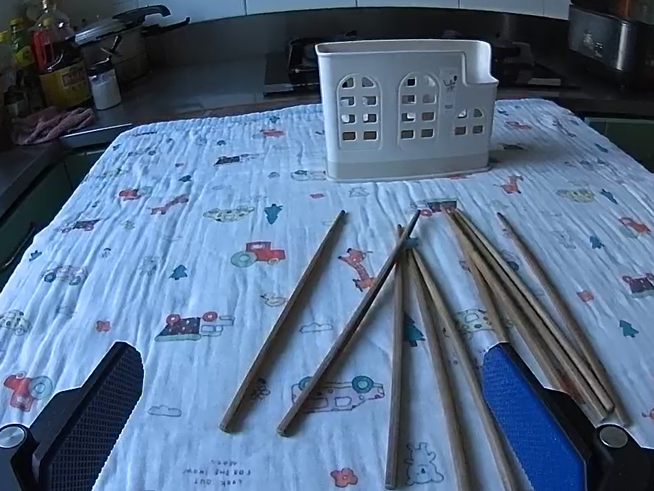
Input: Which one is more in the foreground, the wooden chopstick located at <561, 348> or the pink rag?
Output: the wooden chopstick
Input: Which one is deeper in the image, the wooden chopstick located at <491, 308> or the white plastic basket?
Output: the white plastic basket
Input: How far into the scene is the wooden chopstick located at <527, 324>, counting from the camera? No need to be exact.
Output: around 262 millimeters
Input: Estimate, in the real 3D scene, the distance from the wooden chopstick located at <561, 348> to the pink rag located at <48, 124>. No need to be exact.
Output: around 921 millimeters
